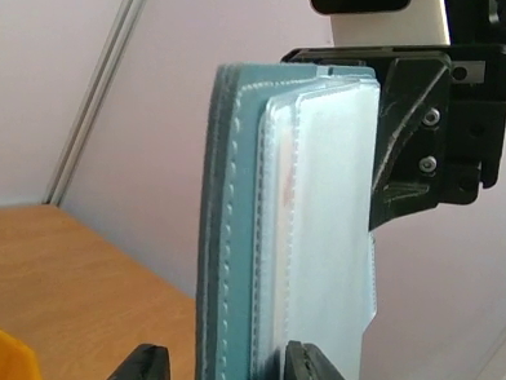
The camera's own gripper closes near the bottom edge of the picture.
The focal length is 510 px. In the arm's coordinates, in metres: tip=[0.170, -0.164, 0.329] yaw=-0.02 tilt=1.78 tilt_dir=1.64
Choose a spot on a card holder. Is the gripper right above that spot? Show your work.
Card holder: at (285, 243)
Where the gripper would land: (226, 370)
Error right in the picture: about 0.000 m
Error up in the picture: about 0.004 m
Picture right, in the arm's axes = (cos(yaw), sin(yaw)) = (cos(-0.02), sin(-0.02)) = (1.000, -0.020)
Picture up, in the arm's axes = (-sin(yaw), cos(yaw)) = (0.020, 1.000)
Move = error right * picture right + error up * picture up = 0.000 * (1.000, -0.020) + 0.004 * (0.020, 1.000) = (0.000, 0.004) m
Target = tip + move = (0.170, -0.164) + (0.000, 0.004) = (0.170, -0.160) m
Distance to move = sqrt(0.000^2 + 0.004^2) = 0.004 m
Lined up (within 0.02 m)? 0.004 < 0.02, so yes
